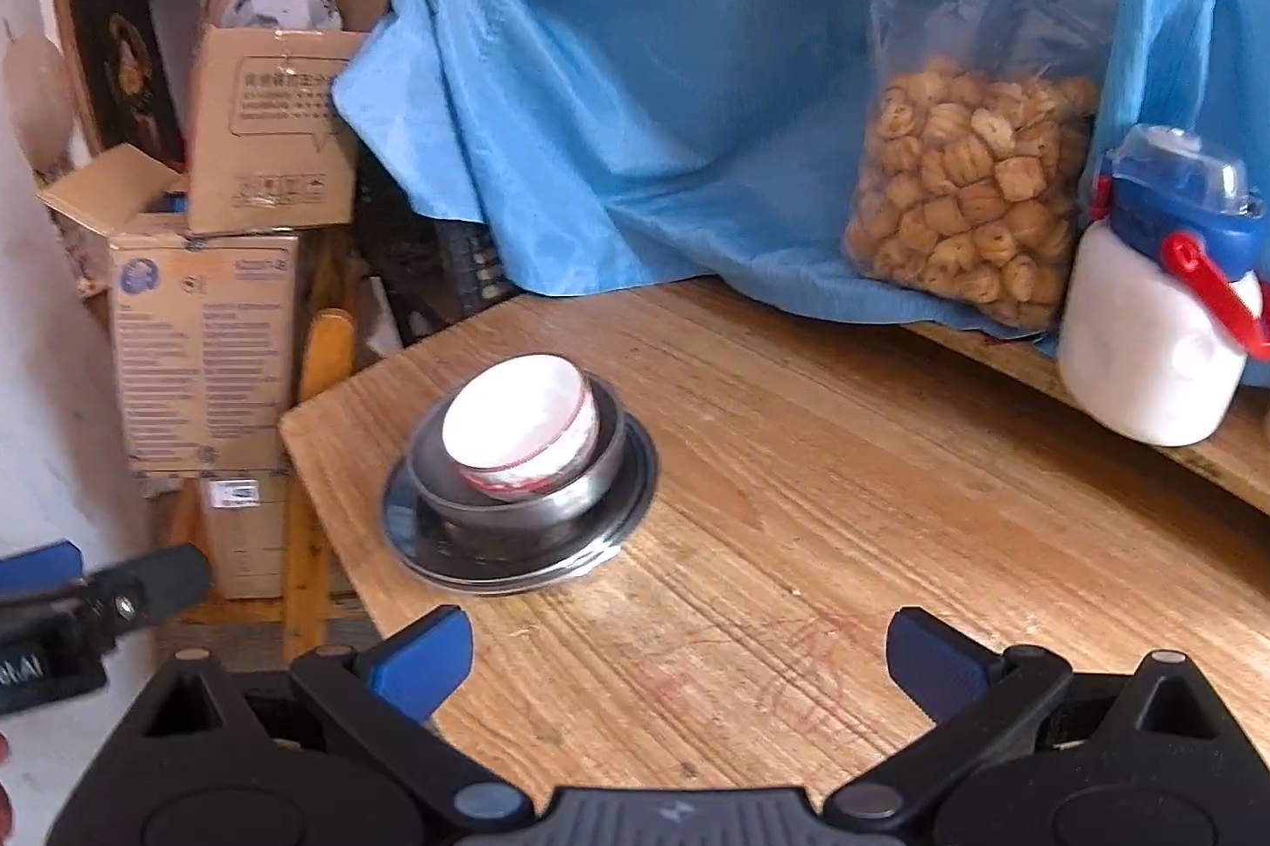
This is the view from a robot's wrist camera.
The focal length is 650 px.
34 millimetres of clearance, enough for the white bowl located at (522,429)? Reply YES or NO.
NO.
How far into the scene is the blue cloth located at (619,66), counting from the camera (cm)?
The blue cloth located at (619,66) sits about 50.2 centimetres away.
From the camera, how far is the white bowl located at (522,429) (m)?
0.342 metres from the camera.
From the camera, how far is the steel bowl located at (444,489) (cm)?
33.6 centimetres.
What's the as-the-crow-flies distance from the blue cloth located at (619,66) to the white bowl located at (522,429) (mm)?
approx 370 millimetres
